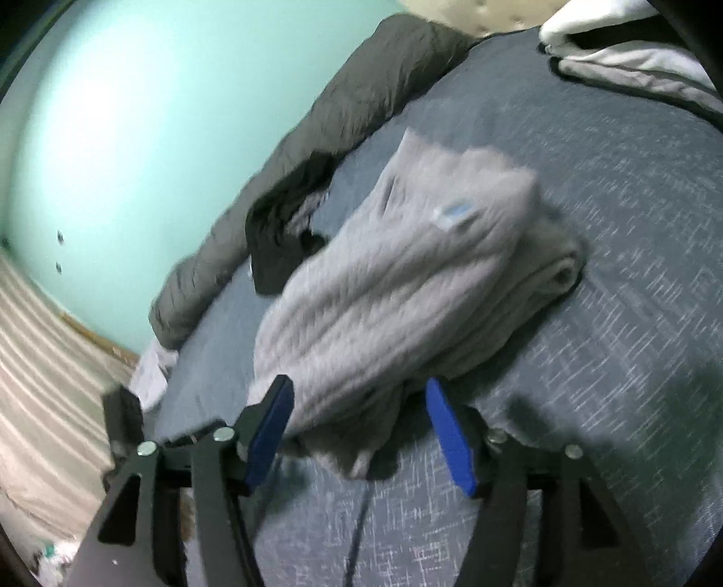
The distance from the camera to the spot at pixel (200, 230) comes out to 118.8 centimeters.
Along the camera's viewing axis, the spot at pixel (462, 429) is 8.2 centimeters out.
Checking the spot at pixel (547, 296) against the spot at pixel (216, 237), the farther from the camera turns out to be the spot at pixel (216, 237).
From the lens, the spot at pixel (374, 453) is about 20.9 centimeters away.
From the lens, the spot at pixel (394, 135) is about 62.4 centimeters away.
The Euclidean distance from the spot at pixel (260, 228) to the spot at pixel (216, 237) measures 34.1 centimeters.
The camera sees the spot at pixel (260, 228) at a depth of 79.6 centimeters.
